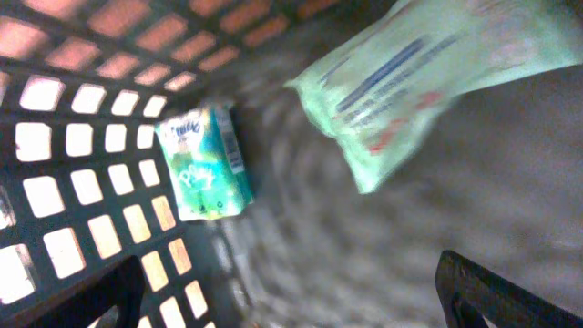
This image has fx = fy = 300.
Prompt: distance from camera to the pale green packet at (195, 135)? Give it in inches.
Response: 7.6 in from the camera.

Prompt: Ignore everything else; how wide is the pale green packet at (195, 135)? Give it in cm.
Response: 5.0 cm, roughly.

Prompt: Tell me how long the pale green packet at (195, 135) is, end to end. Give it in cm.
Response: Best guess, 7.4 cm.

